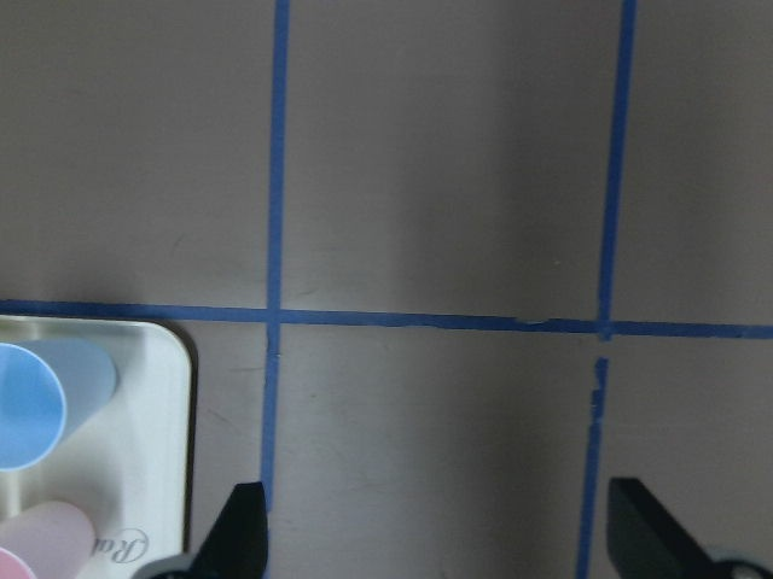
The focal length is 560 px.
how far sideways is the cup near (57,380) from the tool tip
left by 21 centimetres

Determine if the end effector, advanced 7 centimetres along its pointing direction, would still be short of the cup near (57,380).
yes

